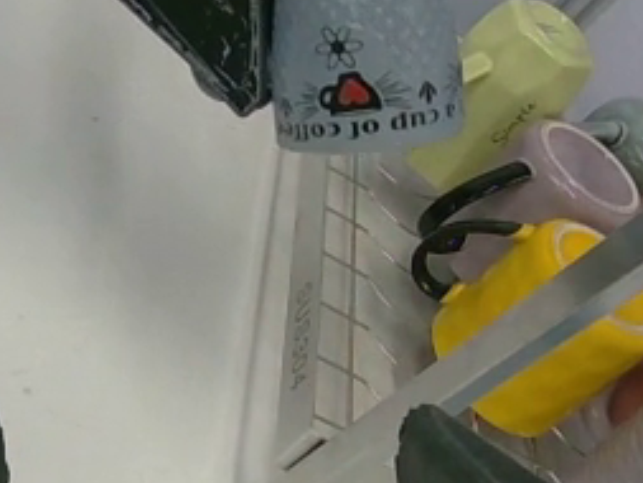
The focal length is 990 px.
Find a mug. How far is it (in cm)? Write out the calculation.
Pixel: (364, 31)
Endpoints: (275, 15), (451, 15)
Apparent size = 451 - 275 = 176 px
Actual size ≈ 6.0 cm
Distance from the camera = focal length · actual size / apparent size = 990 · 6.0 / 176 = 33.8 cm
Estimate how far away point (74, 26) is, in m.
0.61
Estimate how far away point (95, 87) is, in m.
0.59
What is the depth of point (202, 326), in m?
0.53
